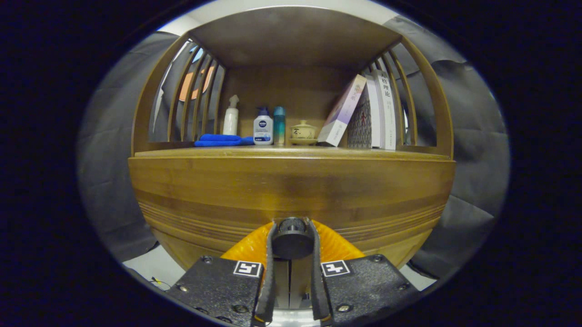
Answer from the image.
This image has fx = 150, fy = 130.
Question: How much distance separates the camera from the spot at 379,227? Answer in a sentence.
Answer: The range from the camera to the spot at 379,227 is 14.0 cm.

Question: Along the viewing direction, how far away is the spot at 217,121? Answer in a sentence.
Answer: The distance between the camera and the spot at 217,121 comes out to 43.6 cm.

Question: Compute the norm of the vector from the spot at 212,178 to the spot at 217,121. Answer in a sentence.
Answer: The real-world distance between the spot at 212,178 and the spot at 217,121 is approximately 41.1 cm.

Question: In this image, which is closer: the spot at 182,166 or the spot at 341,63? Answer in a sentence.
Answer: When the spot at 182,166 and the spot at 341,63 are compared by distance to the camera, the closer is the spot at 182,166.

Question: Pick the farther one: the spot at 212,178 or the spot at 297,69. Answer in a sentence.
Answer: Checking the spot at 212,178 against the spot at 297,69, the farther from the camera turns out to be the spot at 297,69.

